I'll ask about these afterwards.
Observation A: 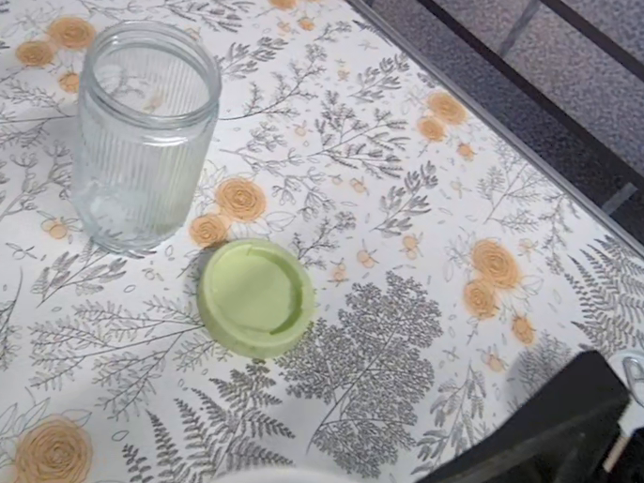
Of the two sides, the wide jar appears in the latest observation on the left.
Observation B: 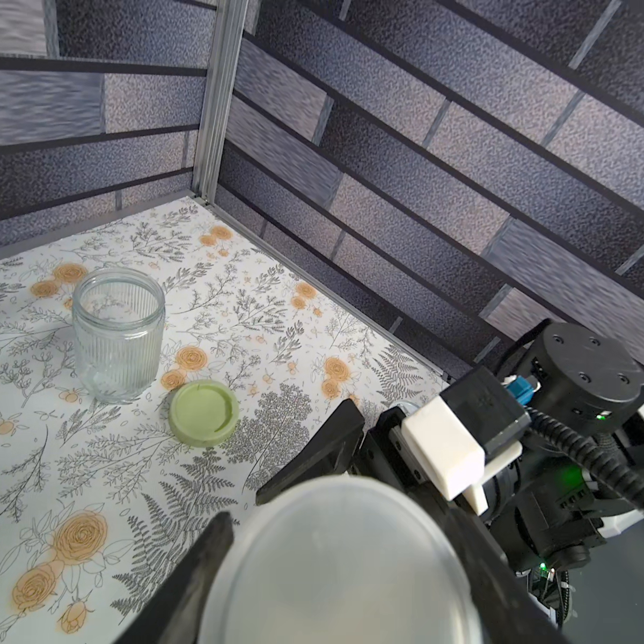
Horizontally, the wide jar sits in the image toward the left.
